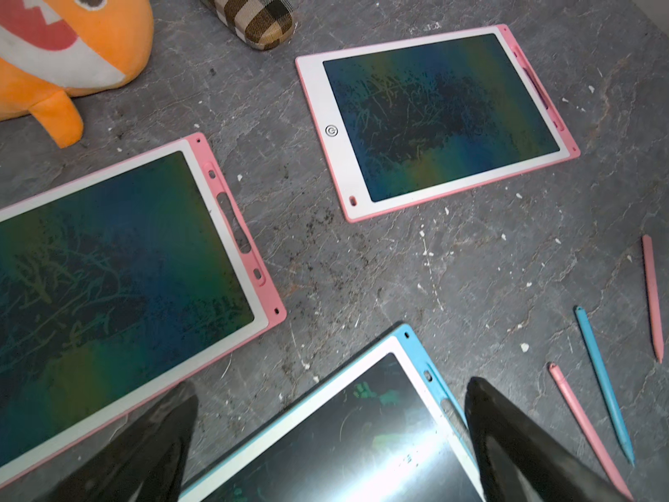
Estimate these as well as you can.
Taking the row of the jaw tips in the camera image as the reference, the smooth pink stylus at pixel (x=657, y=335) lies above it.
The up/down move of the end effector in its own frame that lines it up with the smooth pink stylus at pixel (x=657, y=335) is 0.104 metres down.
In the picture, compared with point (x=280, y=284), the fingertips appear lower.
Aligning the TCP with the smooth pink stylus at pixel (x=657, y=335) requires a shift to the right.
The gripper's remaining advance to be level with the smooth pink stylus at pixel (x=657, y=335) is 0.136 metres.
